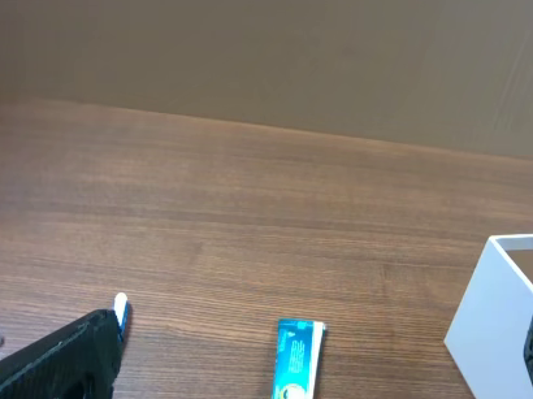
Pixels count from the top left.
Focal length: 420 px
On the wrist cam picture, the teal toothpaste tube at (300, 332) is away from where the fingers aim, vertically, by 15 cm down.
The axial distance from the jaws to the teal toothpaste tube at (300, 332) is 15 cm.
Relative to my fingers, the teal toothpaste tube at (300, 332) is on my left.
